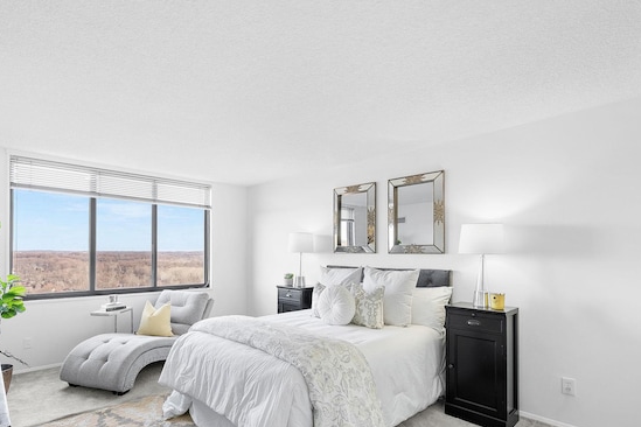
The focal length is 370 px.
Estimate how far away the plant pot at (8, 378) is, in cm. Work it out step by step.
Endpoints: (5, 363), (7, 393)
True size ≈ 26.7 cm
Size in the image = √((7 - 5)² + (393 - 363)²) = 30 px
Depth = focal length · true size / size in the image = 370 · 26.7 / 30 = 329.3 cm
